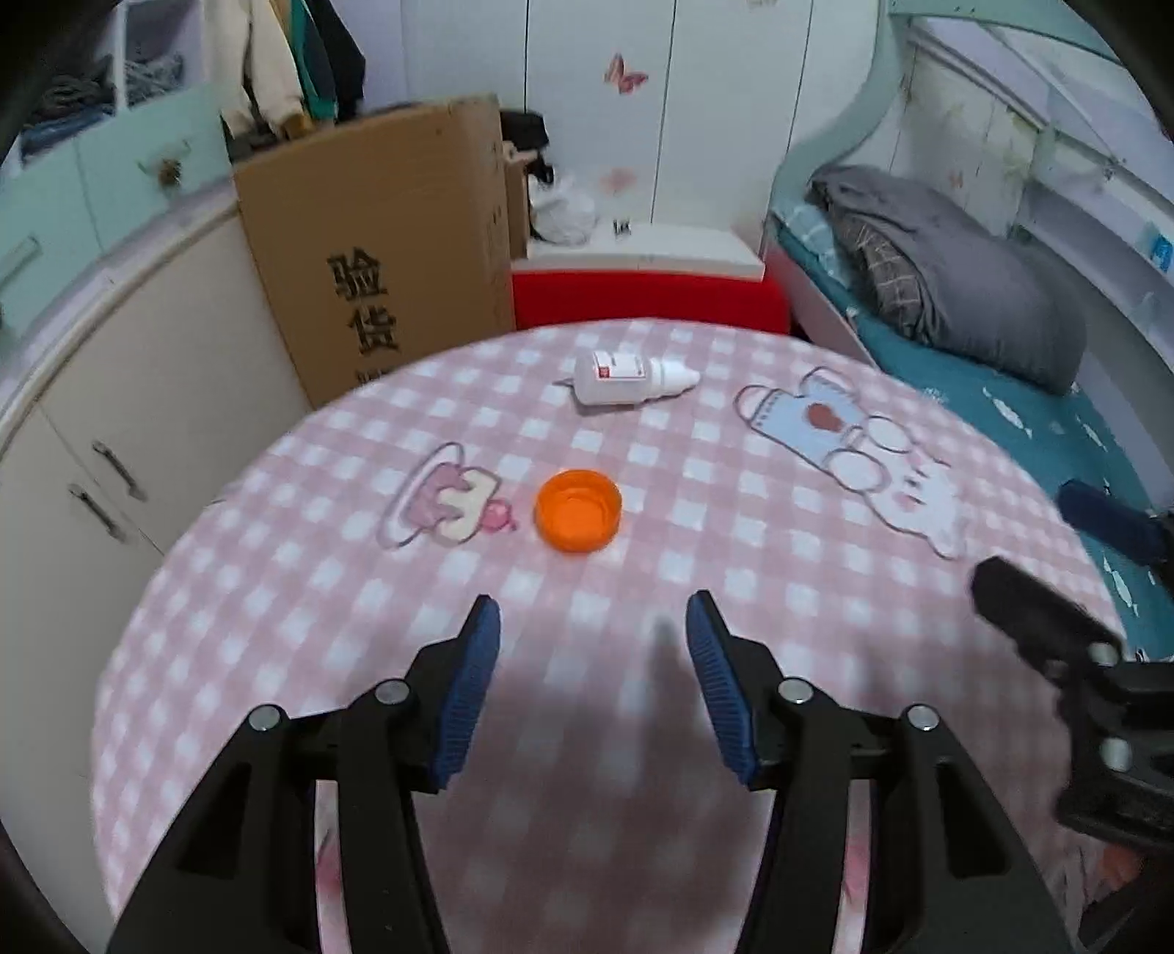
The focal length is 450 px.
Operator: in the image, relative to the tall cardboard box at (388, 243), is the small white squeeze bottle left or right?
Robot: Right
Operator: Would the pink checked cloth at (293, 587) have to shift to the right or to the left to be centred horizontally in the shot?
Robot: Right
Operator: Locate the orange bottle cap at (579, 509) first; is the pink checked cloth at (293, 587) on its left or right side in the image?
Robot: Left
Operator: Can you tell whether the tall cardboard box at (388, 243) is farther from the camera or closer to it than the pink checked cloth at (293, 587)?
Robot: Farther
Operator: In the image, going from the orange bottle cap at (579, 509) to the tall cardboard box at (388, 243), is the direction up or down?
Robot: Up
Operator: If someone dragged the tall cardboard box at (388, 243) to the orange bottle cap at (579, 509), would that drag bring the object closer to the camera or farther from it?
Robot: Closer
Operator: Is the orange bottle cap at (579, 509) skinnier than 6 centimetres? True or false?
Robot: True
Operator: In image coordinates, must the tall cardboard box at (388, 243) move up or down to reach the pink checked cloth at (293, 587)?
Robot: Down
